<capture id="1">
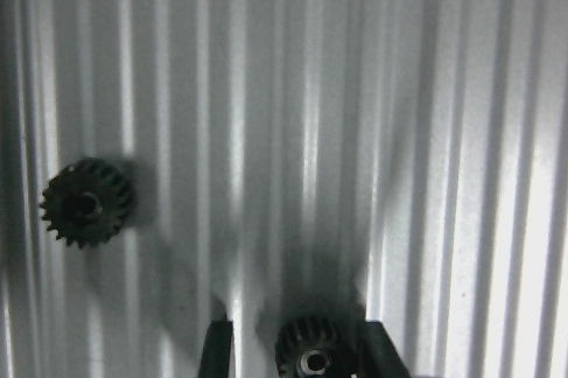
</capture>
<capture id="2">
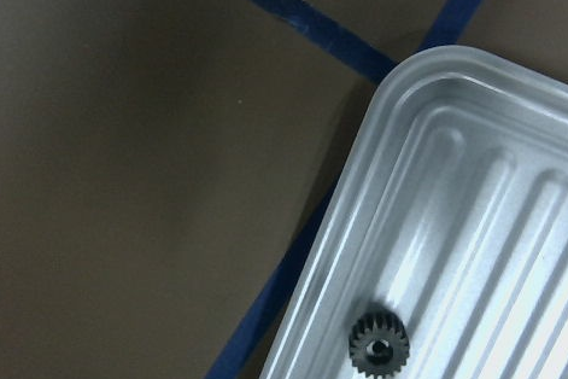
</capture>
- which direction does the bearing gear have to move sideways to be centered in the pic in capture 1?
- right
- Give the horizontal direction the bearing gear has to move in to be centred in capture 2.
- left
